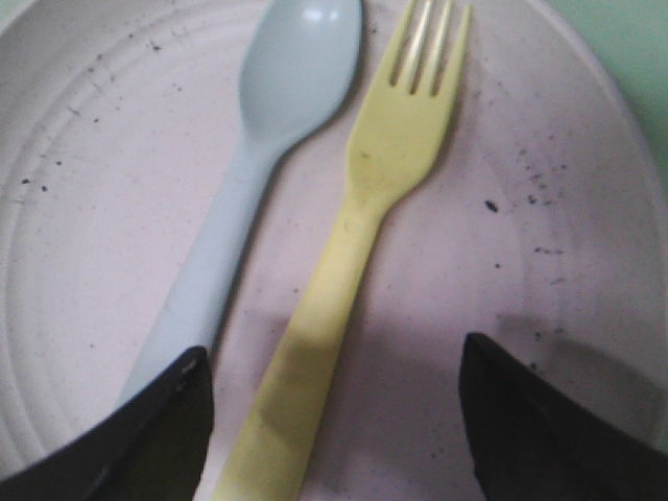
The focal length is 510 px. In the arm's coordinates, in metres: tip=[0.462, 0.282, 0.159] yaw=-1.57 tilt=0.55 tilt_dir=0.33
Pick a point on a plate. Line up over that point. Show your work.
Plate: at (529, 242)
Going straight down, the gripper lands at: (362, 368)
Offset right in the picture: about 0.046 m
Offset up in the picture: about 0.033 m
Picture right, in the arm's axes = (cos(yaw), sin(yaw)) = (cos(-1.57), sin(-1.57)) = (0.001, -1.000)
Picture up, in the arm's axes = (-sin(yaw), cos(yaw)) = (1.000, 0.001)
Move = offset right * picture right + offset up * picture up = 0.046 * (0.001, -1.000) + 0.033 * (1.000, 0.001) = (0.033, -0.046) m
Goal = tip + move = (0.462, 0.282) + (0.033, -0.046) = (0.495, 0.236) m
Distance to move = sqrt(0.033^2 + (-0.046)^2) = 0.057 m
Lined up already (within 0.02 m)? 0.057 >= 0.02, so no
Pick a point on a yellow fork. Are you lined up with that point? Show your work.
Yellow fork: at (400, 127)
Going straight down, the gripper lands at: (362, 368)
Offset right in the picture: about 0.013 m
Offset up in the picture: about 0.067 m
Picture right, in the arm's axes = (cos(yaw), sin(yaw)) = (cos(-1.57), sin(-1.57)) = (0.001, -1.000)
Picture up, in the arm's axes = (-sin(yaw), cos(yaw)) = (1.000, 0.001)
Move = offset right * picture right + offset up * picture up = 0.013 * (0.001, -1.000) + 0.067 * (1.000, 0.001) = (0.067, -0.013) m
Goal = tip + move = (0.462, 0.282) + (0.067, -0.013) = (0.529, 0.269) m
Distance to move = sqrt(0.067^2 + (-0.013)^2) = 0.068 m
Lined up (within 0.02 m)? 0.068 >= 0.02, so no
